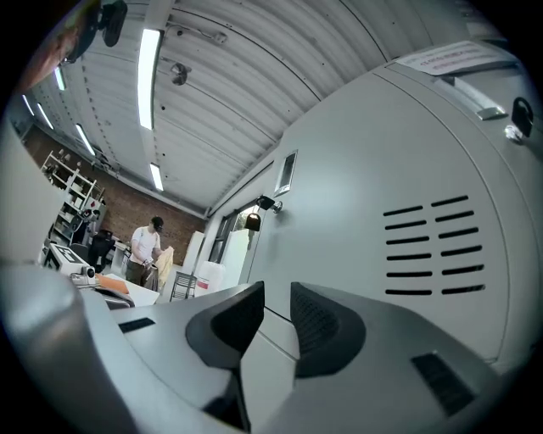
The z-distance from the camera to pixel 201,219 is 4.179 metres.
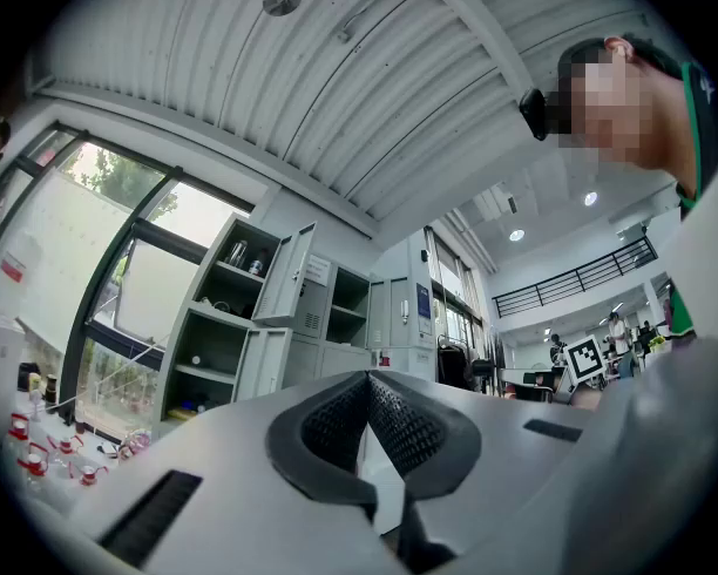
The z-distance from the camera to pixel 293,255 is 0.709 metres.
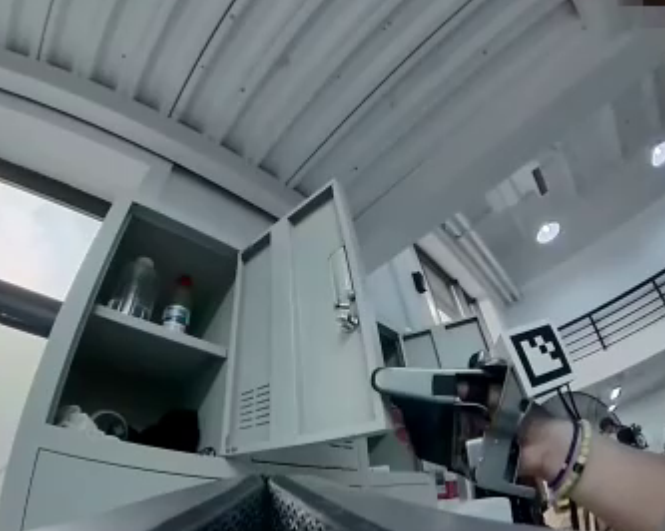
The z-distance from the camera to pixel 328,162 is 1.719 metres.
